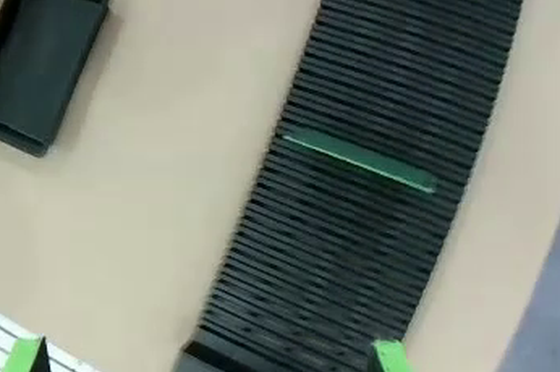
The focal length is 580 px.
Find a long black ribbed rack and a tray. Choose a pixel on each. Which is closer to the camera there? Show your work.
Long black ribbed rack: at (340, 233), depth ≈ 49.1 cm
Tray: at (49, 16), depth ≈ 62.2 cm
Comparison: 49.1 < 62.2
Answer: long black ribbed rack
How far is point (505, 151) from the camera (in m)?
0.466
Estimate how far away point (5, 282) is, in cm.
62.9
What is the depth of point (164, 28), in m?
0.577
